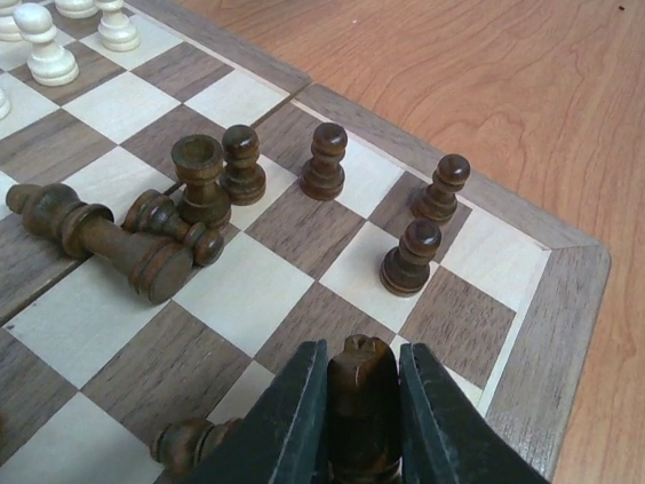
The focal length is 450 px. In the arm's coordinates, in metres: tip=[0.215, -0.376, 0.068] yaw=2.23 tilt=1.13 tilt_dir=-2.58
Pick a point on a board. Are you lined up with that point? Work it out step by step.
Board: pixel (103, 366)
Going straight down, the gripper lands at: (365, 372)
Offset right in the image ≈ -0.062 m
Offset up in the image ≈ 0.008 m
Image right, in the arm's axes = (cos(yaw), sin(yaw)) = (cos(2.23), sin(2.23)) = (-0.612, 0.790)
Image up, in the arm's axes = (-sin(yaw), cos(yaw)) = (-0.790, -0.612)
Move = offset right × image right + offset up × image up = -0.062 × (-0.612, 0.790) + 0.008 × (-0.790, -0.612) = (0.032, -0.054) m
New position = tip + move = (0.215, -0.376) + (0.032, -0.054) = (0.247, -0.430) m
Distance to move = √(0.032² + (-0.054)²) = 0.063 m
Lined up (within 0.02 m)? 0.063 ≥ 0.02, so no
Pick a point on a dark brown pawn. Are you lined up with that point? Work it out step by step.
Dark brown pawn: pixel (324, 175)
Going straight down, the gripper lands at: (365, 372)
Offset right in the image ≈ -0.010 m
Offset up in the image ≈ 0.074 m
Image right, in the arm's axes = (cos(yaw), sin(yaw)) = (cos(2.23), sin(2.23)) = (-0.612, 0.790)
Image up, in the arm's axes = (-sin(yaw), cos(yaw)) = (-0.790, -0.612)
Move = offset right × image right + offset up × image up = -0.010 × (-0.612, 0.790) + 0.074 × (-0.790, -0.612) = (-0.052, -0.053) m
New position = tip + move = (0.215, -0.376) + (-0.052, -0.053) = (0.163, -0.429) m
Distance to move = √((-0.052)² + (-0.053)²) = 0.074 m
Lined up (within 0.02 m)? 0.074 ≥ 0.02, so no
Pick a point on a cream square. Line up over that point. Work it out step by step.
Cream square: pixel (120, 106)
Going straight down, the gripper lands at: (365, 372)
Offset right in the image ≈ -0.089 m
Offset up in the image ≈ 0.104 m
Image right, in the arm's axes = (cos(yaw), sin(yaw)) = (cos(2.23), sin(2.23)) = (-0.612, 0.790)
Image up, in the arm's axes = (-sin(yaw), cos(yaw)) = (-0.790, -0.612)
Move = offset right × image right + offset up × image up = -0.089 × (-0.612, 0.790) + 0.104 × (-0.790, -0.612) = (-0.028, -0.134) m
New position = tip + move = (0.215, -0.376) + (-0.028, -0.134) = (0.187, -0.510) m
Distance to move = √((-0.028)² + (-0.134)²) = 0.137 m
Lined up already (within 0.02 m)? 0.137 ≥ 0.02, so no
